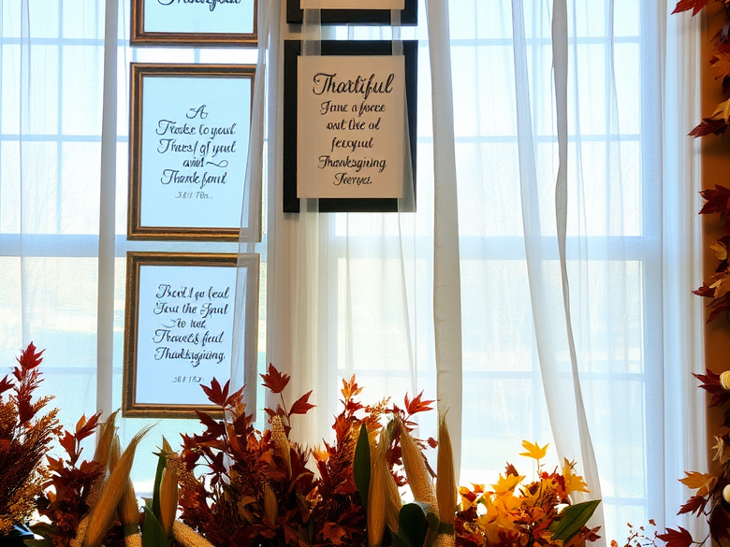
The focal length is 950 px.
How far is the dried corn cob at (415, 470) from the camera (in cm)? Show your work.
Edges: (400, 420), (429, 505)
Actual size ≈ 18.6 cm
Size in pixels = sqrt((429 - 400)^2 + (505 - 420)^2) = 90 px
Depth = focal length * actual size / size in pixels = 950 * 18.6 / 90 = 196.3 cm
